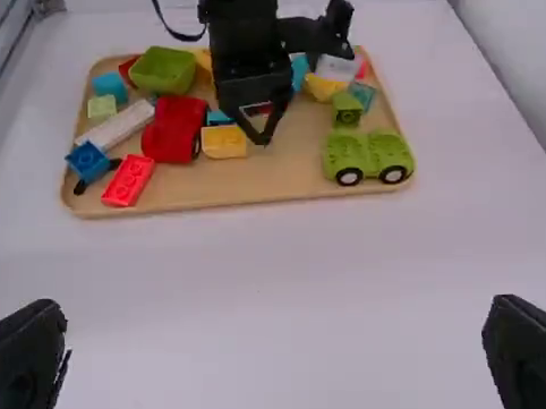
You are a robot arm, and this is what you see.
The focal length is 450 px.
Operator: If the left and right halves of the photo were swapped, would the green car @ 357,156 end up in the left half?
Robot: yes
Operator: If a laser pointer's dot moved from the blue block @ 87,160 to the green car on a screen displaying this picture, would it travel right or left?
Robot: right
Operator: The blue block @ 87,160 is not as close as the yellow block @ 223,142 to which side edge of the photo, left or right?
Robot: right
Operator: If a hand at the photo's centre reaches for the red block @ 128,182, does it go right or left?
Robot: left
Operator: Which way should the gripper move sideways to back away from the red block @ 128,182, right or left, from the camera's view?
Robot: right
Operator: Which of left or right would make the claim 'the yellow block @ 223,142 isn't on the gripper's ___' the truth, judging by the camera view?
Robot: right
